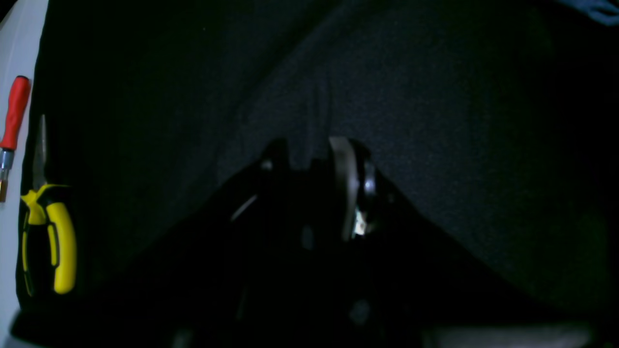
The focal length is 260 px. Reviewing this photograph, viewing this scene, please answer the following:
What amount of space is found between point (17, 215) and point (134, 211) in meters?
0.14

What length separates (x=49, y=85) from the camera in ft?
0.89

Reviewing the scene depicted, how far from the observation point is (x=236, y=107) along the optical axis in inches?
8.33

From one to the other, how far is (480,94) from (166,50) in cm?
26.3

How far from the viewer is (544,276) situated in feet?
0.50

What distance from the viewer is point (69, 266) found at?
0.709 ft

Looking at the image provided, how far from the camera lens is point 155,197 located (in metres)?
0.22

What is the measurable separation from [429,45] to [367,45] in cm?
4.3

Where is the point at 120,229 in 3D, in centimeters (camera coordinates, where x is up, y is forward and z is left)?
(-4.4, 22.0, 16.3)

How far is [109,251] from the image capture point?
21.9 cm

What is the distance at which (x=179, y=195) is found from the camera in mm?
211

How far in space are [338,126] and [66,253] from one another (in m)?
0.25

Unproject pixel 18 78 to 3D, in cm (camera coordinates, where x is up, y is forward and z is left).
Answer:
(10.5, 27.4, 31.8)

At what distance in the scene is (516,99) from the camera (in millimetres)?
167

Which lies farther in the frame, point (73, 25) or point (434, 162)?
point (73, 25)

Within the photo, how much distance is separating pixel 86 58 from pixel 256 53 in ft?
0.63

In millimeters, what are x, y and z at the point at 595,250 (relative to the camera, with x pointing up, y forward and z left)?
(-43, 149, -163)

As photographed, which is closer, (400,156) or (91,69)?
(400,156)

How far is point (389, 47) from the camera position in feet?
0.62

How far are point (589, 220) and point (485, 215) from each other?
0.06 metres

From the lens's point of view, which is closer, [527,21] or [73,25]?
[527,21]
